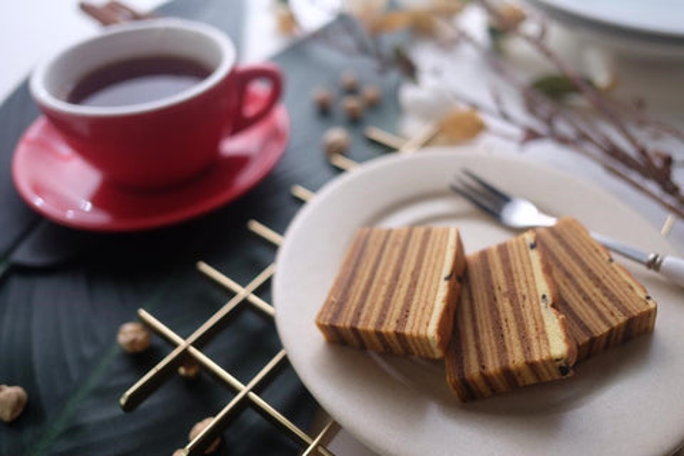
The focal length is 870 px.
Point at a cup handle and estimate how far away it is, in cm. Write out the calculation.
Pixel: (244, 86)
Edge pixels: (234, 133), (267, 63)
Size in pixels = sqrt((267 - 234)^2 + (133 - 63)^2) = 77 px
True size: about 4.0 cm
Distance from the camera = focal length * true size / size in pixels = 870 * 4.0 / 77 = 45.2 cm
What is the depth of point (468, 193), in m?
0.42
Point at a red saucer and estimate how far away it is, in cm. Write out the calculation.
Pixel: (140, 208)
Edge pixels: (20, 191), (277, 163)
Size in pixels = sqrt((277 - 20)^2 + (191 - 163)^2) = 259 px
True size: about 13.3 cm
Distance from the camera = focal length * true size / size in pixels = 870 * 13.3 / 259 = 44.7 cm
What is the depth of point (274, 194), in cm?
46.0
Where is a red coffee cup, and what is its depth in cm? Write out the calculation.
Pixel: (156, 121)
Edge pixels: (42, 110), (278, 93)
Size in pixels = sqrt((278 - 42)^2 + (110 - 93)^2) = 237 px
True size: about 11.7 cm
Distance from the camera = focal length * true size / size in pixels = 870 * 11.7 / 237 = 42.9 cm
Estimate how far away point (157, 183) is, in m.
0.44
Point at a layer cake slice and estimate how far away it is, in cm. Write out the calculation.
Pixel: (508, 324)
Edge pixels: (496, 392), (522, 234)
Size in pixels = sqrt((522 - 496)^2 + (392 - 234)^2) = 160 px
True size: about 6.5 cm
Distance from the camera = focal length * true size / size in pixels = 870 * 6.5 / 160 = 35.3 cm
